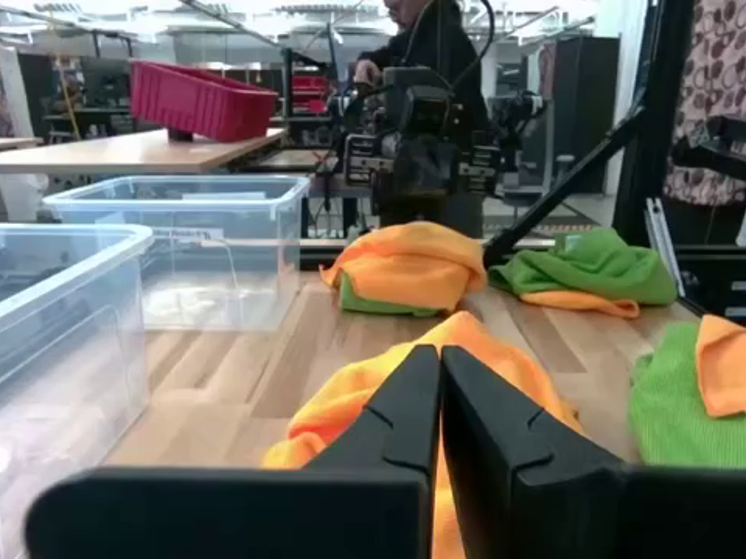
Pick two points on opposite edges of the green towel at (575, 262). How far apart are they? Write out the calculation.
Real size ≈ 18.6 cm
Endpoints: (513, 258), (665, 269)
Apparent size = √((665 − 513)² + (269 − 258)²) = 152 px
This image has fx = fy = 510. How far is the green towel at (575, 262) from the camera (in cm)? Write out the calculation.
Depth = focal length × real size ÷ apparent size = 510 × 18.6 ÷ 152 = 62.4 cm
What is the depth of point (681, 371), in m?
0.389
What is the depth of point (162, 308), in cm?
55.8
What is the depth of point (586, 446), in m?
0.063
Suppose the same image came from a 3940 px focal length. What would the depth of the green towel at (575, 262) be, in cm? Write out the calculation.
Depth = focal length × real size ÷ apparent size = 3940 × 18.6 ÷ 152 = 482.1 cm
